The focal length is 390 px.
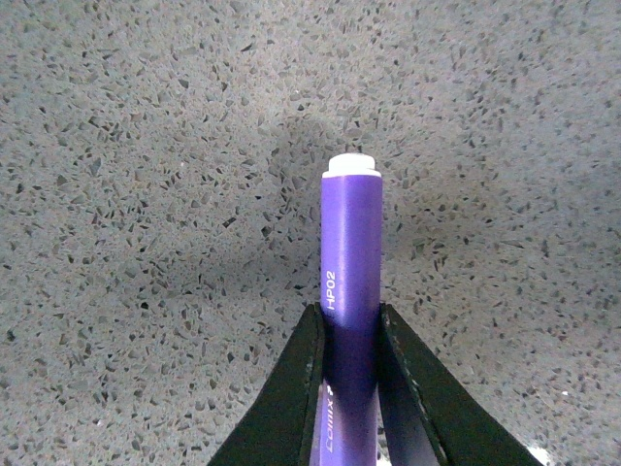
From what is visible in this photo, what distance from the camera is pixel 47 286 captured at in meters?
0.107

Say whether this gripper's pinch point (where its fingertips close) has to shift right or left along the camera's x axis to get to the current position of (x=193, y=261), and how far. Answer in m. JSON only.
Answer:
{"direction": "left", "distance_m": 0.043}

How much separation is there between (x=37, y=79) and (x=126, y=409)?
0.097 m

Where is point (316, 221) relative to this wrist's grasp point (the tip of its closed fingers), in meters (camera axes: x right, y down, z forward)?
(-0.007, -0.026, 0.014)

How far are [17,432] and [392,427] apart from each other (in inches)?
3.97

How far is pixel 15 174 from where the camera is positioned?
0.353 feet

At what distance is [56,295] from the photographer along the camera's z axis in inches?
4.22

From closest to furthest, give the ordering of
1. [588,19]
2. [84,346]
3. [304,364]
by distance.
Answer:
[304,364] → [84,346] → [588,19]

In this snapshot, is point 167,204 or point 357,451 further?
point 167,204

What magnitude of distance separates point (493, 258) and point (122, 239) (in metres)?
0.111

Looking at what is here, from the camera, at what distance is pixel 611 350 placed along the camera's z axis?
0.124m

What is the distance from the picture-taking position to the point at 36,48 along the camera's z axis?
4.33 inches

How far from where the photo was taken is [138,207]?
110 mm

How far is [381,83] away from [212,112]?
0.052m

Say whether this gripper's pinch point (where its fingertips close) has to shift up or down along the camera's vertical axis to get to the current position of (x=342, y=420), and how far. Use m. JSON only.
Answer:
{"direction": "down", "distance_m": 0.021}

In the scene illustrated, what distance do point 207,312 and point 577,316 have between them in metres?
0.116

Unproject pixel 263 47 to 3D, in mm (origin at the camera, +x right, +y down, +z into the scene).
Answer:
(-14, -58, 116)

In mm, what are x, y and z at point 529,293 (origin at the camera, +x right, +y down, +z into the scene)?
(69, 17, 122)

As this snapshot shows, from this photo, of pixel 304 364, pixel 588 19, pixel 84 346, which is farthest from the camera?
pixel 588 19

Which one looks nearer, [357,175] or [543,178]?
[357,175]

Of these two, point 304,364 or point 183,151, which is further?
point 183,151

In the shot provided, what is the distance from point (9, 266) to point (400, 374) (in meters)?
0.107

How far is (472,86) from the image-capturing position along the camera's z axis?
12.2 centimetres

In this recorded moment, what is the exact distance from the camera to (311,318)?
0.306 ft

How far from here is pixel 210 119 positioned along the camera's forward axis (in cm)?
11.4

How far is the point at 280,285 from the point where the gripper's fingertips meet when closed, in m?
0.022

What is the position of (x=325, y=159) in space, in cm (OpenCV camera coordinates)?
(0.5, -2.4, 11.6)
